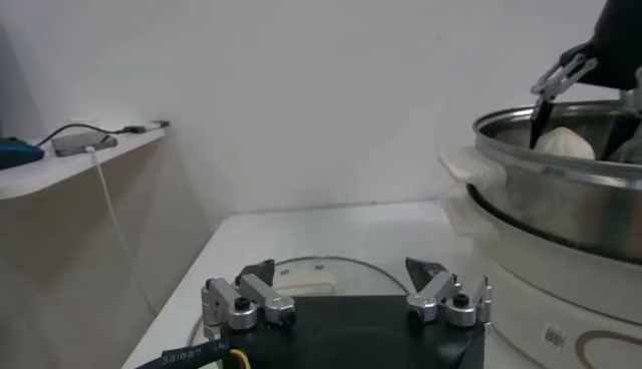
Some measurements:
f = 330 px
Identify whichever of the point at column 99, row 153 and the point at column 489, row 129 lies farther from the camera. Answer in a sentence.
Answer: In this photo, of the point at column 99, row 153 and the point at column 489, row 129, the more distant one is the point at column 99, row 153.
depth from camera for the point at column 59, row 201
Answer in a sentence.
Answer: The distance between the camera and the point at column 59, row 201 comes out to 740 millimetres.
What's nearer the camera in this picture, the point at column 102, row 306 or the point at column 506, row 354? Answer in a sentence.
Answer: Weighing the point at column 102, row 306 against the point at column 506, row 354 for camera distance, the nearer is the point at column 506, row 354.
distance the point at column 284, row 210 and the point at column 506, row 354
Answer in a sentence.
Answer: The actual distance between the point at column 284, row 210 and the point at column 506, row 354 is close to 499 millimetres.
